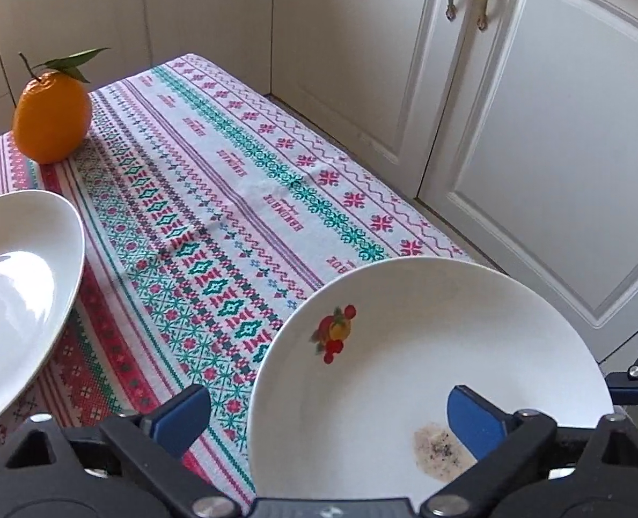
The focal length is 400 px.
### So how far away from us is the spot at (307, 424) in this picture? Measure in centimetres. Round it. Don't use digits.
Seventeen centimetres.

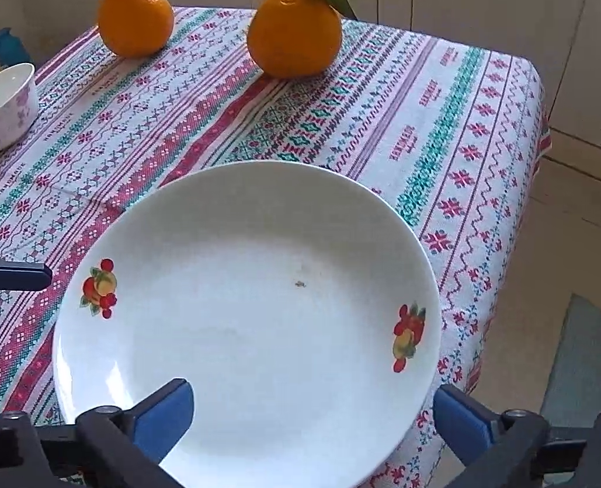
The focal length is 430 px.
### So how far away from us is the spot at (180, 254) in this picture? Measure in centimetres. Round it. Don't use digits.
Twenty-five centimetres.

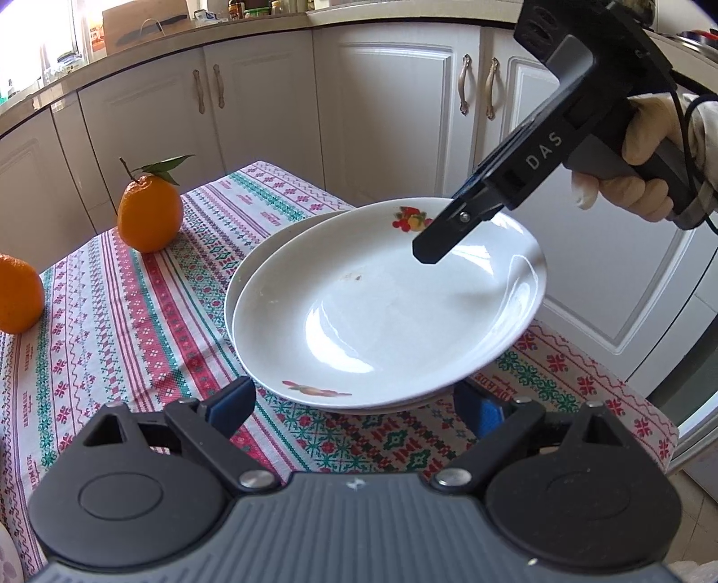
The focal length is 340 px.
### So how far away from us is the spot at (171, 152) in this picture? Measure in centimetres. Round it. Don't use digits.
Eighty-two centimetres.

